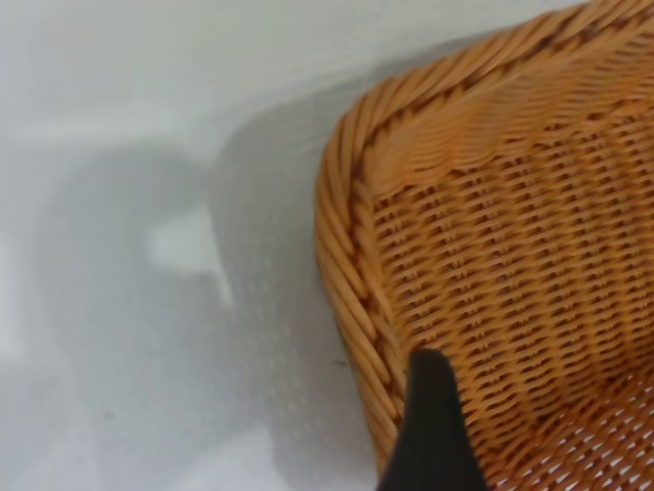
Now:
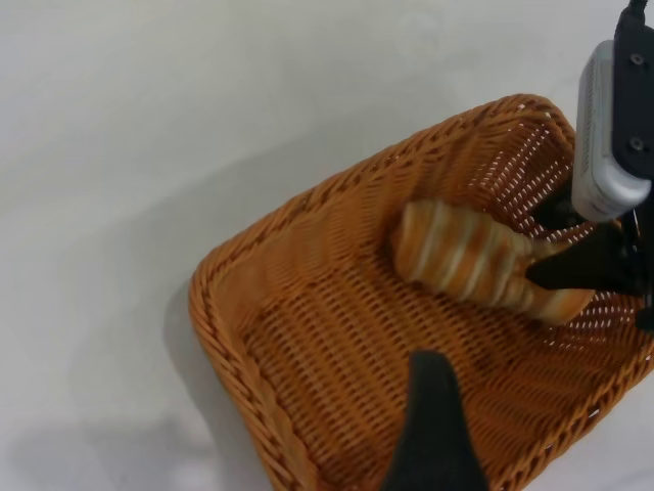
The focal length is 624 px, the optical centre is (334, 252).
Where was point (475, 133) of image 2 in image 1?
out of view
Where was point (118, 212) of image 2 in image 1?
out of view
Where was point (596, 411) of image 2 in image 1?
out of view
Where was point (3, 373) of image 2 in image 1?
out of view
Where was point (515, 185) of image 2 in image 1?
out of view
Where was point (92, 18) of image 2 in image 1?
out of view
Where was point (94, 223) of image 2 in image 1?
out of view
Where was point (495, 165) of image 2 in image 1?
out of view
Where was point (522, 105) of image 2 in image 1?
out of view
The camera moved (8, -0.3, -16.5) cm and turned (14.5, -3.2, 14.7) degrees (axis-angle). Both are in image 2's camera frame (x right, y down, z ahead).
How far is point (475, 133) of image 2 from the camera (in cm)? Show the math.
In image 1: out of view, so can't triangulate
Estimated depth ≈ 43.0 cm
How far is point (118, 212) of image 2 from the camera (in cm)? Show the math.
In image 1: out of view, so can't triangulate
Estimated depth ≈ 42.5 cm
